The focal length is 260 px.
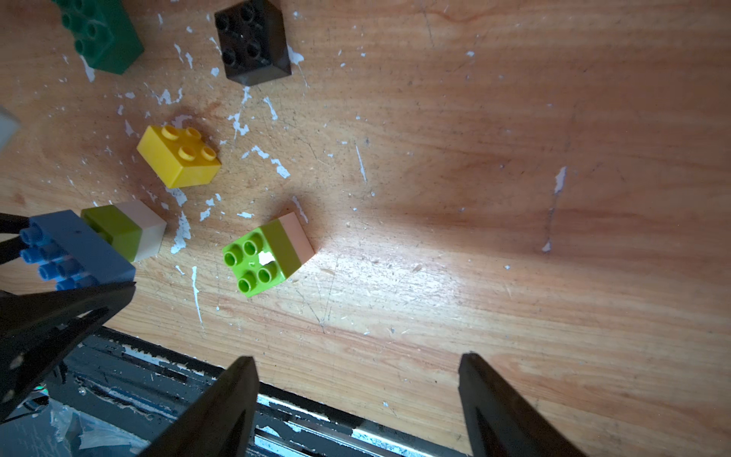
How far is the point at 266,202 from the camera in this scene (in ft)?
0.595

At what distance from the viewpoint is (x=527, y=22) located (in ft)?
0.394

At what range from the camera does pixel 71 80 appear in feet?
0.682

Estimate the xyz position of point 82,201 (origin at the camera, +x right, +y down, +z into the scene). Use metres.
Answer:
(-0.254, -0.018, 0.236)

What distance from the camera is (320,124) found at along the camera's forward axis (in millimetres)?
158

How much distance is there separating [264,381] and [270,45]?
0.768 ft

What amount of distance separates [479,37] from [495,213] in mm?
84

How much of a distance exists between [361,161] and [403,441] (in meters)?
0.202

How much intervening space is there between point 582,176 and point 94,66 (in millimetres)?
306

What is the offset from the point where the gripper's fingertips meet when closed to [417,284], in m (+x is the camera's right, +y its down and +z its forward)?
(0.037, -0.014, 0.068)

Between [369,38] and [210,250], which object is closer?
[369,38]

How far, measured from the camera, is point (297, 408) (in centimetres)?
22.2

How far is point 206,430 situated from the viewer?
6.7 centimetres

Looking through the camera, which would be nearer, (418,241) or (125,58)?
(418,241)

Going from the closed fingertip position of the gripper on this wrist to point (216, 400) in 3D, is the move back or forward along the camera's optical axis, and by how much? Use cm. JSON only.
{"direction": "back", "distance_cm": 2.3}

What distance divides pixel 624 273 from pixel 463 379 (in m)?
0.107

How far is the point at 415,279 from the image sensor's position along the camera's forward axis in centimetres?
16.2

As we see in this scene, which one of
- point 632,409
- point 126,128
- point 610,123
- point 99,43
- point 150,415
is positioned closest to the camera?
point 610,123

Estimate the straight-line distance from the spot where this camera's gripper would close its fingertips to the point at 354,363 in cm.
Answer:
10.5

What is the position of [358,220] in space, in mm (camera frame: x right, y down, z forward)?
(1, -1, 165)

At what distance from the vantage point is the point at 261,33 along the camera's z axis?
0.138 meters

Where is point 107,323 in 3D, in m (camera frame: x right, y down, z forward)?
(-0.259, 0.097, 0.265)

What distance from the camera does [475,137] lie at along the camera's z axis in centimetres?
13.6

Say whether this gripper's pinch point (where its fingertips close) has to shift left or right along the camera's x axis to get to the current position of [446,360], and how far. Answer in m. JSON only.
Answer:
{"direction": "right", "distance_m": 0.058}

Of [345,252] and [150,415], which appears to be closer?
[345,252]

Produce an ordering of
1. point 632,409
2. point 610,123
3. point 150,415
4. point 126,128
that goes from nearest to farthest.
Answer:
point 610,123 < point 632,409 < point 126,128 < point 150,415

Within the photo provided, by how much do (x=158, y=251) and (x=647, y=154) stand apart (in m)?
0.328
